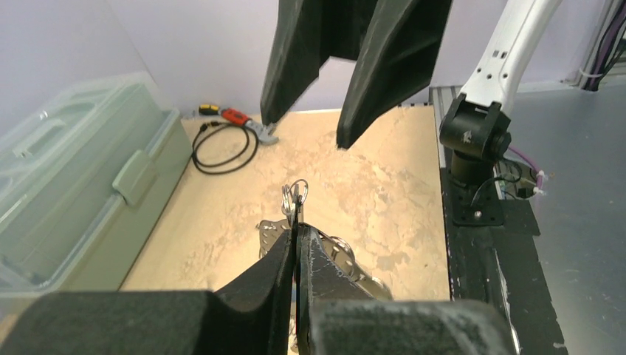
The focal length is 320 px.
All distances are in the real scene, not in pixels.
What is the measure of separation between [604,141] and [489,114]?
0.29 meters

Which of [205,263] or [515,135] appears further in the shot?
[515,135]

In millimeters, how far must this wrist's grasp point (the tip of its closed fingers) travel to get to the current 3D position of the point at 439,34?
117

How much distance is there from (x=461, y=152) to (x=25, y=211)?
594 millimetres

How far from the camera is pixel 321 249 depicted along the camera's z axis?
0.382 feet

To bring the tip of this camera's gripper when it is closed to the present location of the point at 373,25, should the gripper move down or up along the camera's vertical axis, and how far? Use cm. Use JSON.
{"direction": "up", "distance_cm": 8.4}

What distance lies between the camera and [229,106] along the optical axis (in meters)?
0.90

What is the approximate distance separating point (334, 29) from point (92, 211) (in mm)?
486

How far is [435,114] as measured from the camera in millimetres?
682

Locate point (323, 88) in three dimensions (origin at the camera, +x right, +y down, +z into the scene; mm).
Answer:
(14, -229, 793)

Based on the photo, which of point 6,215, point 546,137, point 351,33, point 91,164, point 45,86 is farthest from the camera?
point 45,86

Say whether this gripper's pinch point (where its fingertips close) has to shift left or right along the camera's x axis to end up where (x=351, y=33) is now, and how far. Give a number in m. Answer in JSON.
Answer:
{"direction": "right", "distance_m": 0.027}

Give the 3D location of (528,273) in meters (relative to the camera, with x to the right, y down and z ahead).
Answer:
(0.271, 0.119, 0.404)

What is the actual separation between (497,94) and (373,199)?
0.24m

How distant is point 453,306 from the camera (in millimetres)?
34

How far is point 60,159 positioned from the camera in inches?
17.64

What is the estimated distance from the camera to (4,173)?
1.428 ft

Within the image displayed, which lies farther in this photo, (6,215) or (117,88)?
(117,88)

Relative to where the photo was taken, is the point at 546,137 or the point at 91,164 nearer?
the point at 91,164

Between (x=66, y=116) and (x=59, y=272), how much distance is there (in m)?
0.28

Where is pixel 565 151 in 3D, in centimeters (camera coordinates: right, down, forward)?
(42.0, -4.9, 53.3)

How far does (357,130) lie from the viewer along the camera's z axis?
0.414 feet

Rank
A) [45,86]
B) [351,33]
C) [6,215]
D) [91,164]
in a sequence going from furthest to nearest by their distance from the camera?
[45,86], [91,164], [6,215], [351,33]

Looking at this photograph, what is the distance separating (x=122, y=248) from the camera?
0.52 m

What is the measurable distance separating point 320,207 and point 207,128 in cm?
43.5

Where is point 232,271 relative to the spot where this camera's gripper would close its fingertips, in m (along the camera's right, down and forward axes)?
(-0.128, 0.121, 0.354)

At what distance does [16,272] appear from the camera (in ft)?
1.27
